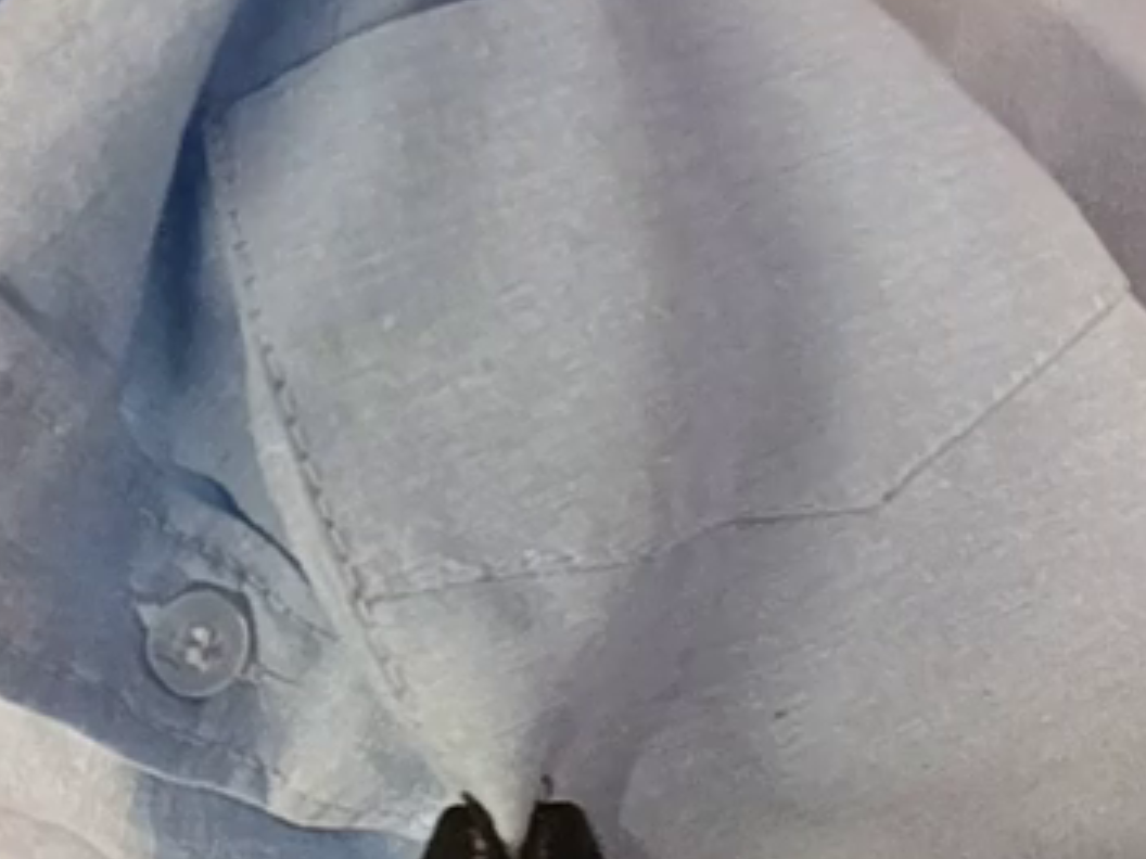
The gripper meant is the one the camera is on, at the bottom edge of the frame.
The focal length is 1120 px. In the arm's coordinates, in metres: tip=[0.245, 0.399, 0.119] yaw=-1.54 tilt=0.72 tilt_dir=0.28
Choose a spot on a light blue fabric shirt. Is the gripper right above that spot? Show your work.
Light blue fabric shirt: pixel (415, 330)
Going straight down, the gripper lands at: (637, 707)
Gap right in the image ≈ -0.005 m
Gap up in the image ≈ 0.046 m
Image right, in the arm's axes = (cos(yaw), sin(yaw)) = (cos(-1.54), sin(-1.54)) = (0.031, -1.000)
Image up, in the arm's axes = (-sin(yaw), cos(yaw)) = (1.000, 0.031)
Move = gap right · image right + gap up · image up = -0.005 · (0.031, -1.000) + 0.046 · (1.000, 0.031) = (0.046, 0.006) m
Goal = tip + move = (0.245, 0.399) + (0.046, 0.006) = (0.291, 0.405) m
Length of the move = √(0.046² + 0.006²) = 0.046 m
Lined up (within 0.02 m)? 0.046 ≥ 0.02, so no
